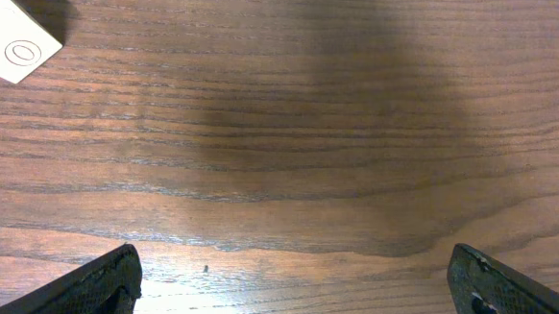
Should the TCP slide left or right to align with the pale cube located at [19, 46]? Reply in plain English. The pale cube located at [19, 46] lies to the gripper's left.
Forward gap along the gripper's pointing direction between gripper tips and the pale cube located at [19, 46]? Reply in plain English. The approach depth from the fingertips to the pale cube located at [19, 46] is about 0.085 meters.
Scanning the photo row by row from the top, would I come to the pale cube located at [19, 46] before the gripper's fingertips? Yes.
